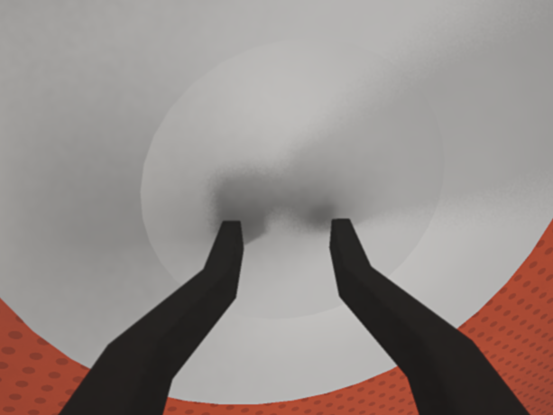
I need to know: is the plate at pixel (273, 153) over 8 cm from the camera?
Yes
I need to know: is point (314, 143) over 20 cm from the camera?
No
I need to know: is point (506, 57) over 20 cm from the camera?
No
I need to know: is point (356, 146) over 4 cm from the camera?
Yes
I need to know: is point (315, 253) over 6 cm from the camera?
Yes
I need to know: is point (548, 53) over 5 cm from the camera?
Yes
